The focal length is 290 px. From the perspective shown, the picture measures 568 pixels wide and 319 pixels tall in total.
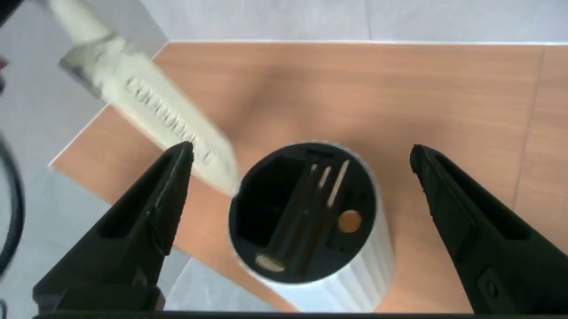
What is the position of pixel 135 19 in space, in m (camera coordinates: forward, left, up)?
(0.942, 0.479, 0.460)

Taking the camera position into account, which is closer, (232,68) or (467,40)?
(467,40)

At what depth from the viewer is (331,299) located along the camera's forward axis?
25.8 centimetres

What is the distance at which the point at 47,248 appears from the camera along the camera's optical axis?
933 millimetres

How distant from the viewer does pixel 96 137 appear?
90.8 centimetres

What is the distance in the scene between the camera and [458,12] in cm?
52.0

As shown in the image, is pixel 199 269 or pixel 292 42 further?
pixel 199 269

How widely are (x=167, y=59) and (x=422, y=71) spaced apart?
0.821 meters

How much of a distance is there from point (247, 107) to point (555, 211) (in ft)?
1.933

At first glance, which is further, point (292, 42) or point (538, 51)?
point (292, 42)

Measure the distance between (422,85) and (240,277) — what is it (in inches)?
18.78

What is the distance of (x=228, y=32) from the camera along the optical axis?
0.865m

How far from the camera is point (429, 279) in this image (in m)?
0.366

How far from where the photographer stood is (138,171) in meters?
0.728

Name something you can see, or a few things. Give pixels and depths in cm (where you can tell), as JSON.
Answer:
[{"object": "knife blade", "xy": [152, 89]}, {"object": "holder", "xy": [305, 231], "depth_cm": 25.1}]

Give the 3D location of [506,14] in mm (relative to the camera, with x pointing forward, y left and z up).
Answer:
(487, -377, 246)

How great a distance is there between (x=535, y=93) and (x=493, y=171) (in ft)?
0.535

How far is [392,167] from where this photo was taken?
0.477 m
